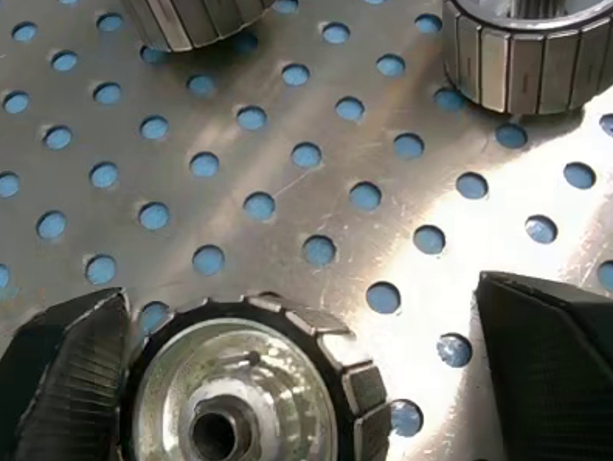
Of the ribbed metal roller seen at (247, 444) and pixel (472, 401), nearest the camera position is the ribbed metal roller seen at (247, 444).
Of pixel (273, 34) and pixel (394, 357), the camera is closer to pixel (394, 357).
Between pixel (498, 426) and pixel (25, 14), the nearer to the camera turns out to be pixel (498, 426).
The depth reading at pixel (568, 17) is 110 mm.
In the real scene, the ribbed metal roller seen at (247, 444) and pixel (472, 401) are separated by 42 mm, point to point.
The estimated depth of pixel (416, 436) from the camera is 104 mm.
